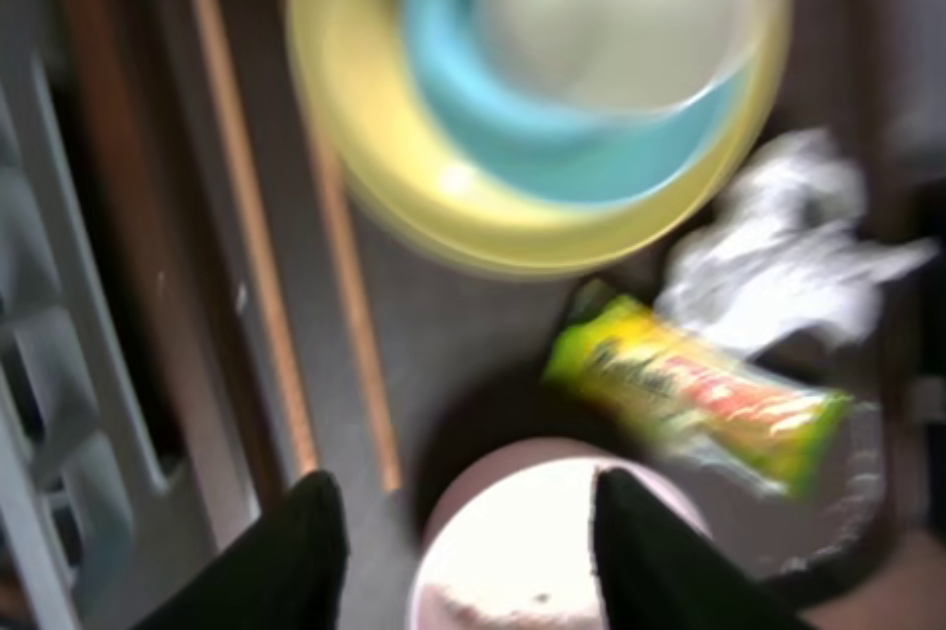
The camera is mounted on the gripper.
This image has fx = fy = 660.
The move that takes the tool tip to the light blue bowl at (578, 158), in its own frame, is 4.6 centimetres to the right, 0.2 centimetres up and 17.4 centimetres forward.
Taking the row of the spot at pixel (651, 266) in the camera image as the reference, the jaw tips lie below it.
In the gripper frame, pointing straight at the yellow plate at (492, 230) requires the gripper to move down.
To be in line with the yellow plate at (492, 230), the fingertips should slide 1.3 centimetres to the right.
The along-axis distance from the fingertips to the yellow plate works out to 16.9 centimetres.
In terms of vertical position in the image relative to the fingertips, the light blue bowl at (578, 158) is further up.
